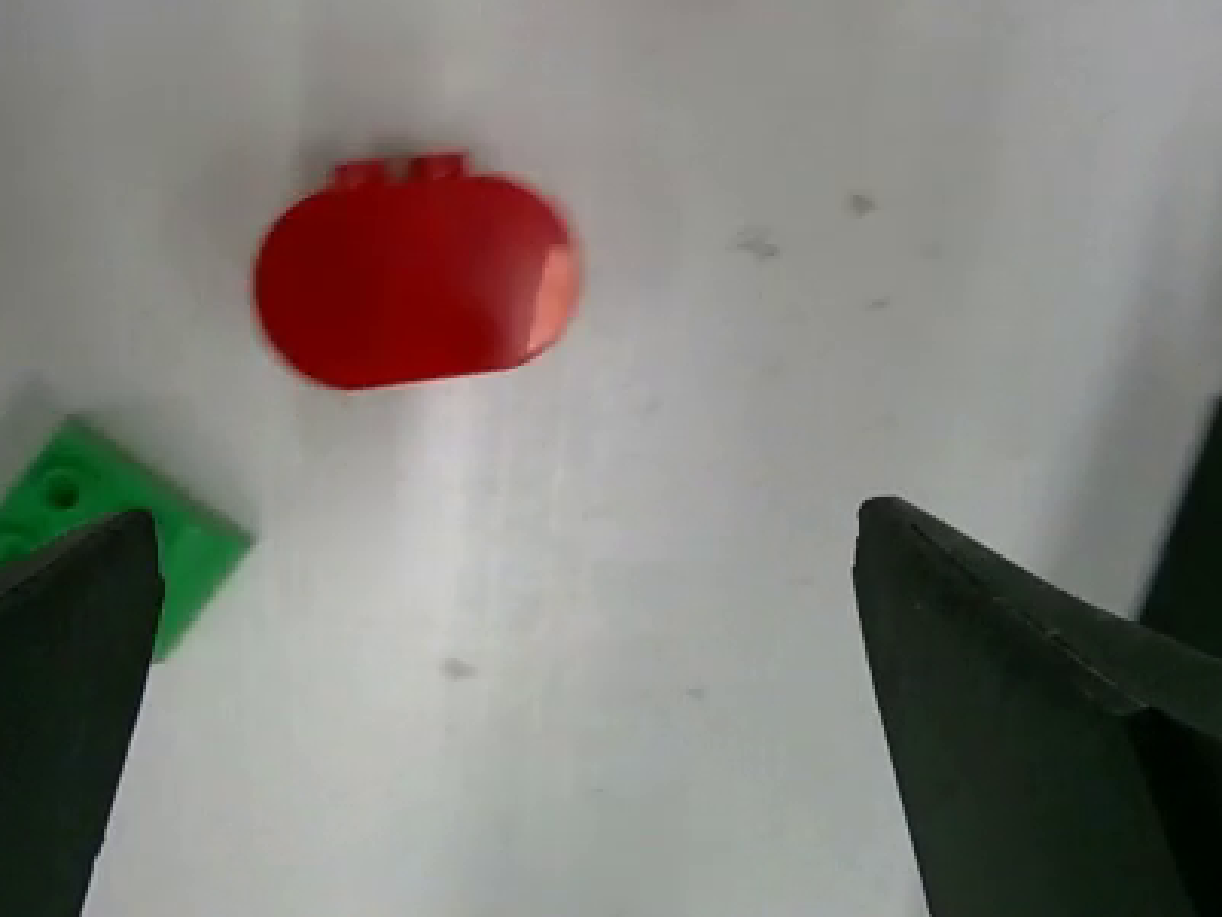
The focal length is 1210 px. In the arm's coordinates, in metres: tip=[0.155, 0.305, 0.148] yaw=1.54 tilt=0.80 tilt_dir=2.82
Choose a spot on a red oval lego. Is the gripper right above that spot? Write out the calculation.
Red oval lego: at (431, 272)
Where the gripper would land: (368, 400)
Error right in the picture: about 0.008 m
Error up in the picture: about 0.029 m
Picture right, in the arm's axes = (cos(yaw), sin(yaw)) = (cos(1.54), sin(1.54)) = (0.031, 1.000)
Picture up, in the arm's axes = (-sin(yaw), cos(yaw)) = (-1.000, 0.031)
Move = error right * picture right + error up * picture up = 0.008 * (0.031, 1.000) + 0.029 * (-1.000, 0.031) = (-0.029, 0.009) m
New position = tip + move = (0.155, 0.305) + (-0.029, 0.009) = (0.126, 0.314) m
Length of the move = sqrt((-0.029)^2 + 0.009^2) = 0.030 m
Lined up (within 0.02 m)? 0.030 >= 0.02, so no
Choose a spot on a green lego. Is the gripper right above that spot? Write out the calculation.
Green lego: at (77, 479)
Where the gripper would land: (368, 400)
Error right in the picture: about -0.059 m
Error up in the picture: about -0.011 m
Picture right, in the arm's axes = (cos(yaw), sin(yaw)) = (cos(1.54), sin(1.54)) = (0.031, 1.000)
Picture up, in the arm's axes = (-sin(yaw), cos(yaw)) = (-1.000, 0.031)
Move = error right * picture right + error up * picture up = -0.059 * (0.031, 1.000) + (-0.011) * (-1.000, 0.031) = (0.009, -0.059) m
New position = tip + move = (0.155, 0.305) + (0.009, -0.059) = (0.164, 0.246) m
Length of the move = sqrt(0.009^2 + (-0.059)^2) = 0.060 m
Lined up (within 0.02 m)? 0.060 >= 0.02, so no
